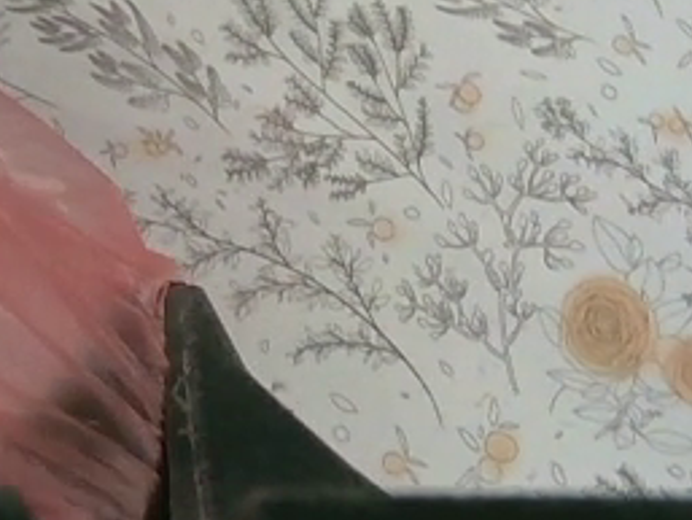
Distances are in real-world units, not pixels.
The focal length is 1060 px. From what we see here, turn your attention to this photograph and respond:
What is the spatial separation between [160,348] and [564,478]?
13.17 inches

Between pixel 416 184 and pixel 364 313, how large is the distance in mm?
57

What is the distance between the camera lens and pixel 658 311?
1.474 ft

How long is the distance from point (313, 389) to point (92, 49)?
0.523 ft

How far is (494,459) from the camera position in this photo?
1.386 ft

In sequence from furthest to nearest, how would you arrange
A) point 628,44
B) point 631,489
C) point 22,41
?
point 628,44
point 631,489
point 22,41

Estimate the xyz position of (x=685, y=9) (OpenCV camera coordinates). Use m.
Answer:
(0.145, -0.109, 0.477)

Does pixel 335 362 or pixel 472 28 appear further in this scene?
pixel 472 28

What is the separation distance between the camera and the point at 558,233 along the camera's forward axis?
0.445 m

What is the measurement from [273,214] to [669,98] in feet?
0.585

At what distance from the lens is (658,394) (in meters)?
0.443

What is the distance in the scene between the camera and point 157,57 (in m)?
0.418

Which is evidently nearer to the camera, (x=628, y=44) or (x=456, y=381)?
(x=456, y=381)

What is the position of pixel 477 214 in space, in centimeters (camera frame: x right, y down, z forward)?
(5.1, -1.9, 43.8)

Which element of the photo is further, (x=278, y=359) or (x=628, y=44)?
(x=628, y=44)

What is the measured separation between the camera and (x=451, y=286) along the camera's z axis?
1.412 feet

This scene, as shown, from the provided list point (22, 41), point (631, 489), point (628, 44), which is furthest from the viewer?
point (628, 44)

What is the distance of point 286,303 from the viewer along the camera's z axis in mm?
414

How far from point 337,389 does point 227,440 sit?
0.322 metres

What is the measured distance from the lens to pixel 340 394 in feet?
1.354

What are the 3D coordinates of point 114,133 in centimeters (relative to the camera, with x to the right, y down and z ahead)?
(-9.1, -5.0, 40.9)

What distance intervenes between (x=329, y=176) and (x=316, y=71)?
0.044m

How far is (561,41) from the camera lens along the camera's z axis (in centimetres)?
46.1
